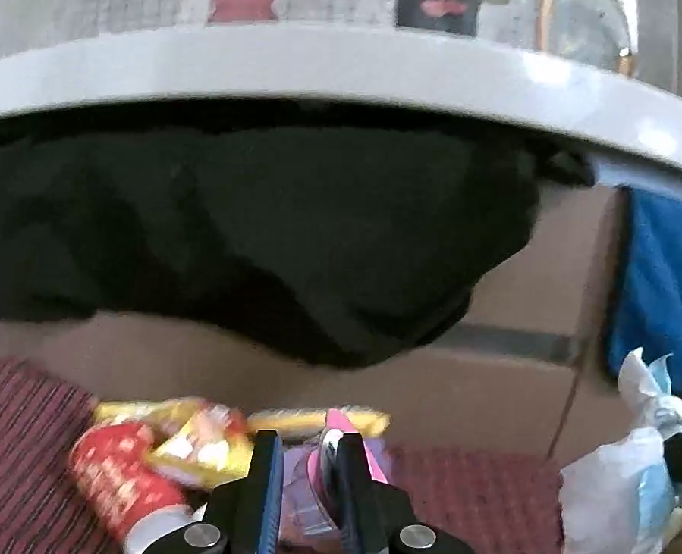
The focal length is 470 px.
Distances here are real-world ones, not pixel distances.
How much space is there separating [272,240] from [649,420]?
0.247 metres

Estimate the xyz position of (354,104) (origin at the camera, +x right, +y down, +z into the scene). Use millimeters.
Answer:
(11, -124, 321)

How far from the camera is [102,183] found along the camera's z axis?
0.332 m

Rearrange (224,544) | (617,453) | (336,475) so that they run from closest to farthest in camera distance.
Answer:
(224,544), (336,475), (617,453)

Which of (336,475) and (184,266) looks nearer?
(336,475)

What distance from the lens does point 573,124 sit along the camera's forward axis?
0.948ft

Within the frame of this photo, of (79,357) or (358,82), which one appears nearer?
(358,82)

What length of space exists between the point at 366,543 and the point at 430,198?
0.263m

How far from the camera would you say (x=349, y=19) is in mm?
815

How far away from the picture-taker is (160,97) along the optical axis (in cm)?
31.4

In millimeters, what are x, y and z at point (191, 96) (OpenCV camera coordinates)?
(-109, -138, 320)

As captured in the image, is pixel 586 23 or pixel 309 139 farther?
pixel 586 23

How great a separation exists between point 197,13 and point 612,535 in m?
1.026

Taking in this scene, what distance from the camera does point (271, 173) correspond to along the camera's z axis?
12.34 inches

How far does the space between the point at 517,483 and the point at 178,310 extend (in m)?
0.321

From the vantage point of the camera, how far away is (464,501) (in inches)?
13.16

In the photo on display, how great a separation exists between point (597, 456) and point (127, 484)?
0.259 m

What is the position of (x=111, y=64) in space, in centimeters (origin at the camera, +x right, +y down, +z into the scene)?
(-17.1, -16.7, 30.0)

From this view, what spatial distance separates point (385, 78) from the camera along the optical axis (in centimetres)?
29.3

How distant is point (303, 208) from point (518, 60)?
18.3cm

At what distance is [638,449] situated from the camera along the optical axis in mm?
154

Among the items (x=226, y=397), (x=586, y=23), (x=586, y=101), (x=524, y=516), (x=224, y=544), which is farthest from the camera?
(x=586, y=23)

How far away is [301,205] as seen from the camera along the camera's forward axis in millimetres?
312
